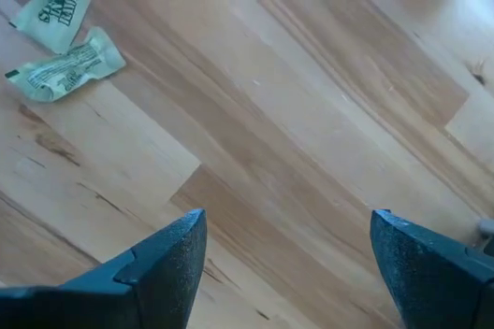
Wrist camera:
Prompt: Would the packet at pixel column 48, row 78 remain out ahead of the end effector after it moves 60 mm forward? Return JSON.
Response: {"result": true}

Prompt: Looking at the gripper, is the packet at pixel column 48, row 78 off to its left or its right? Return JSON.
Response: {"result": "left"}

